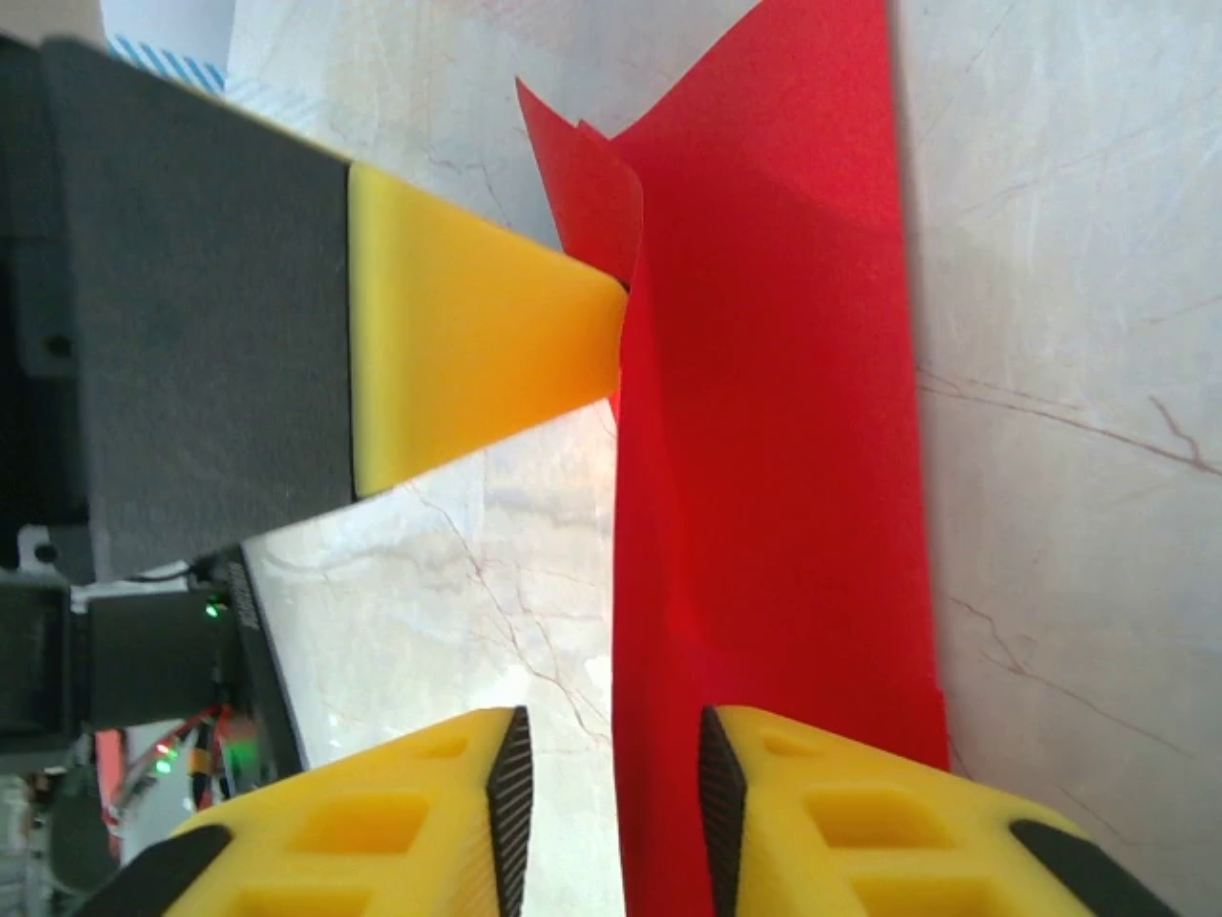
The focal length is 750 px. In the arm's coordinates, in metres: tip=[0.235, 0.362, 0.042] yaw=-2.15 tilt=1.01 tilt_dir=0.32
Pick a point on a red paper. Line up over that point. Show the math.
Red paper: pixel (774, 568)
Where the gripper would land: (772, 707)
Error right in the picture: about 0.002 m
Error up in the picture: about 0.021 m
Picture right, in the arm's axes = (cos(yaw), sin(yaw)) = (cos(-2.15), sin(-2.15)) = (-0.547, -0.837)
Picture up, in the arm's axes = (-sin(yaw), cos(yaw)) = (0.837, -0.547)
Move = error right * picture right + error up * picture up = 0.002 * (-0.547, -0.837) + 0.021 * (0.837, -0.547) = (0.016, -0.013) m
Goal = tip + move = (0.235, 0.362) + (0.016, -0.013) = (0.251, 0.349) m
Distance to move = sqrt(0.016^2 + (-0.013)^2) = 0.021 m
Lined up before moving (within 0.02 m)? 0.021 >= 0.02, so no
